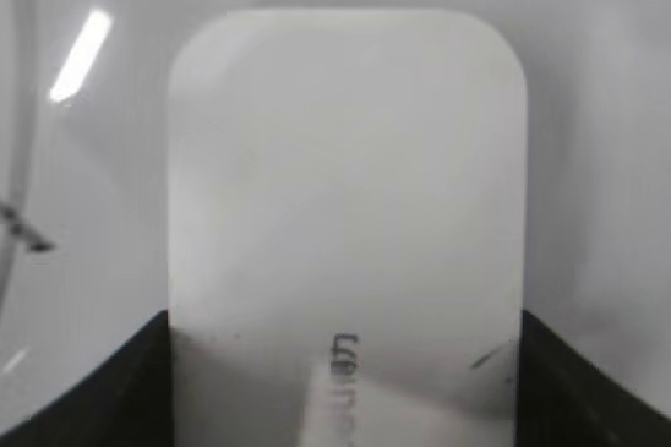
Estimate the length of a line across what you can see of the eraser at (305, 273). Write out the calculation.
Actual span: about 6.4 cm
Edge pixels: (169, 273), (522, 273)
Span in the image = 522 - 169 = 353 px
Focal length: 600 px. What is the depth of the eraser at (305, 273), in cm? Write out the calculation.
Distance from the camera = focal length * actual span / span in the image = 600 * 6.4 / 353 = 10.9 cm
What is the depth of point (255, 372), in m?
0.112
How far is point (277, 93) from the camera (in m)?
0.105
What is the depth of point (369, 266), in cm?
10.8
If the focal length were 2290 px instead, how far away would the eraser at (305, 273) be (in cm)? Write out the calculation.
Distance from the camera = focal length * actual span / span in the image = 2290 * 6.4 / 353 = 41.5 cm
